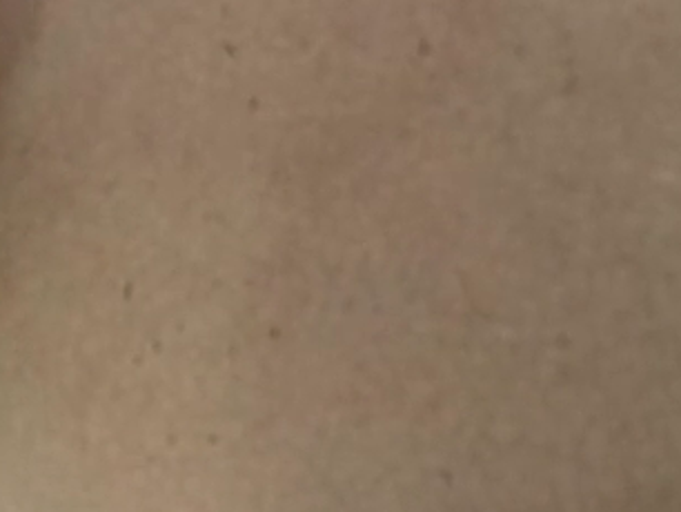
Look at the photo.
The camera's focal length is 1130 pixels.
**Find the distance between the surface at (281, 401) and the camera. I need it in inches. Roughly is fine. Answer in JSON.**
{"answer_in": 5}

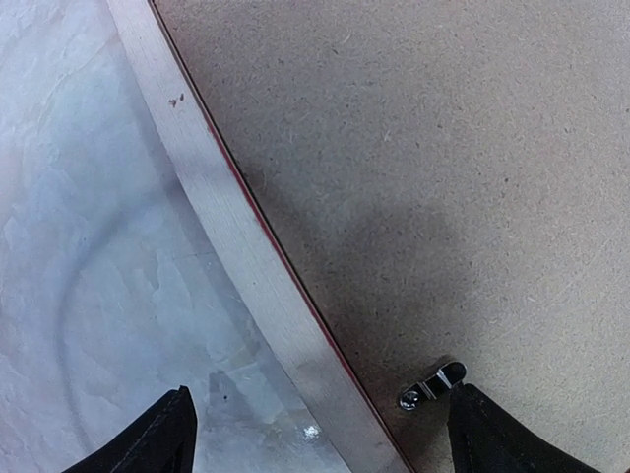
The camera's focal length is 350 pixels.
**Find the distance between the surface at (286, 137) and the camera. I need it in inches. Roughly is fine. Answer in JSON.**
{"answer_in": 4}

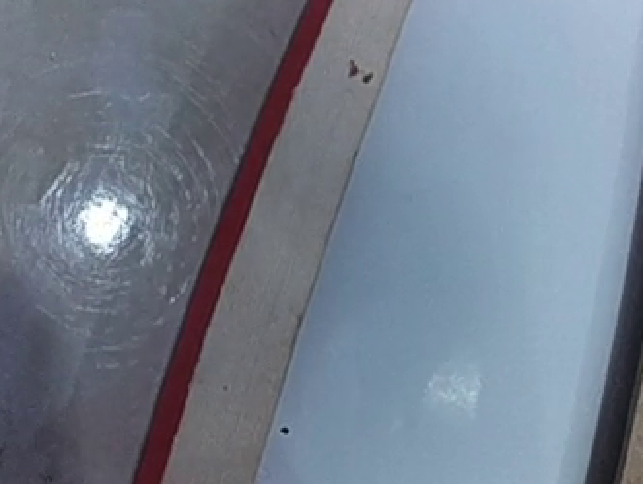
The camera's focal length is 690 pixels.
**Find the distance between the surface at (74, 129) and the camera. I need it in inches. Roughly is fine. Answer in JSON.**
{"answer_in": 5}

